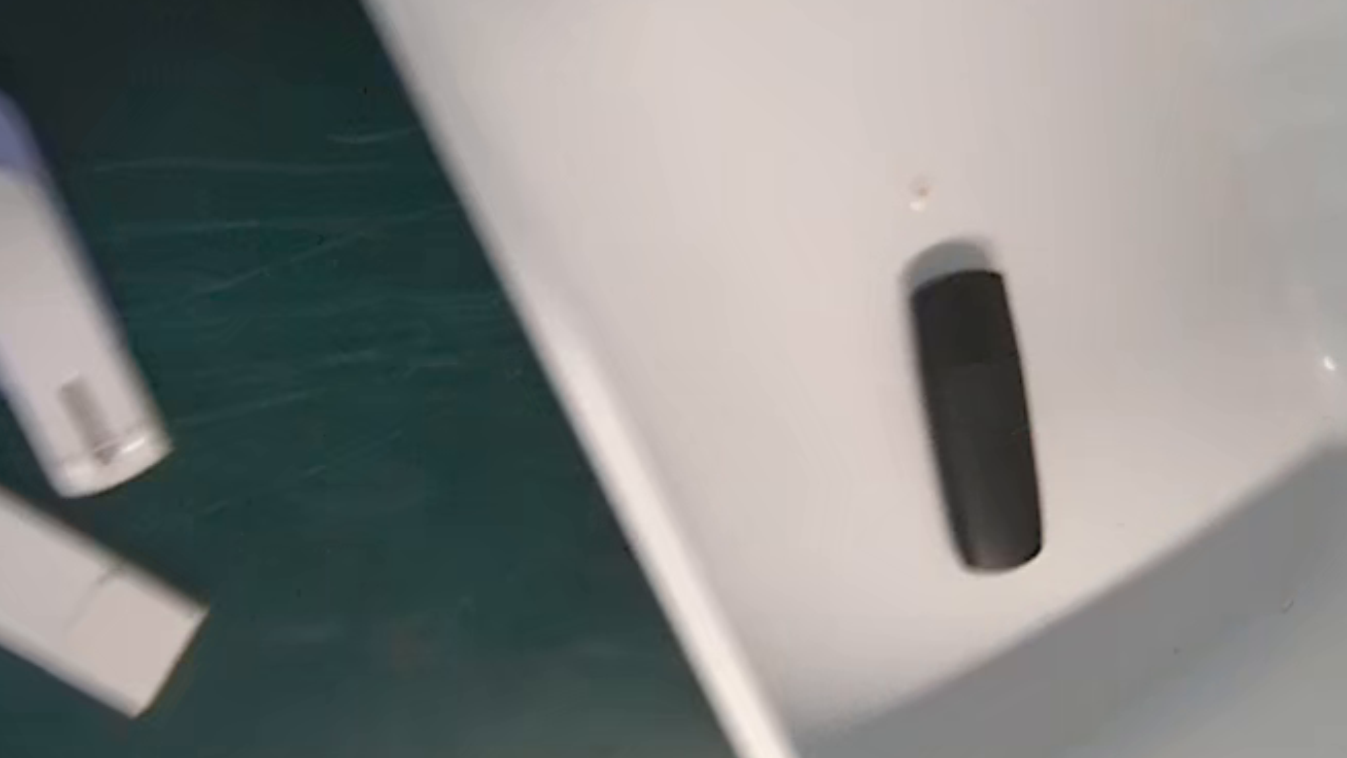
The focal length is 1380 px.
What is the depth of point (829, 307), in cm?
25.4
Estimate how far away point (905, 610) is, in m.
0.266
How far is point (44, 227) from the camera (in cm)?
21.1
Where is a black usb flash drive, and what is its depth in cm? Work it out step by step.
Location: (977, 415)
Edges: (945, 246), (1007, 572)
Size in the image = √((1007 − 945)² + (572 − 246)²) = 332 px
Physical size ≈ 6.0 cm
Distance from the camera = focal length × physical size / size in the image = 1380 × 6.0 / 332 = 24.9 cm
